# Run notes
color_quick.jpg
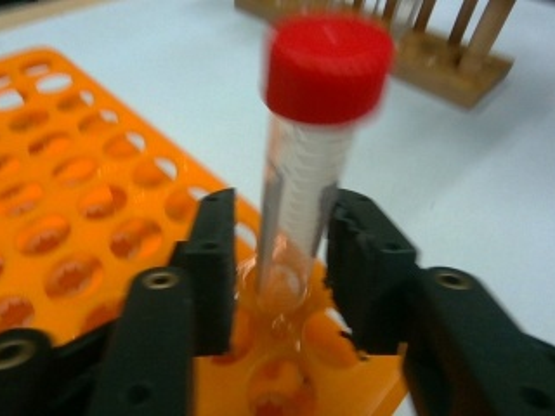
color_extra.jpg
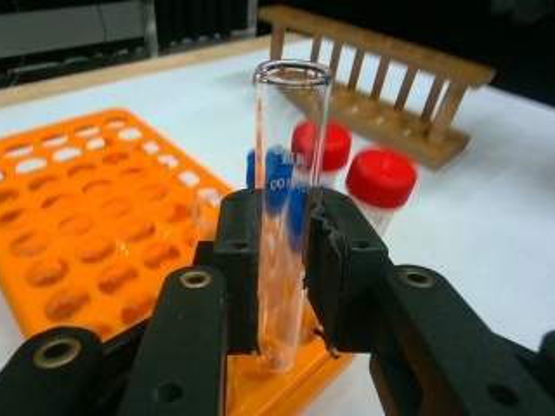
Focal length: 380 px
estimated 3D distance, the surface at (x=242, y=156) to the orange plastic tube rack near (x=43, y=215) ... 18.3 centimetres.
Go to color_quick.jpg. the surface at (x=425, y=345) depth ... 6.8 centimetres.
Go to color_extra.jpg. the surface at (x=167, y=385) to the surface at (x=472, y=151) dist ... 40.5 centimetres.
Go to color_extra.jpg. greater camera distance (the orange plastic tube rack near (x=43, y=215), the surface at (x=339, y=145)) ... The orange plastic tube rack near (x=43, y=215).
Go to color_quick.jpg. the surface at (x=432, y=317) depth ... 6.4 centimetres.
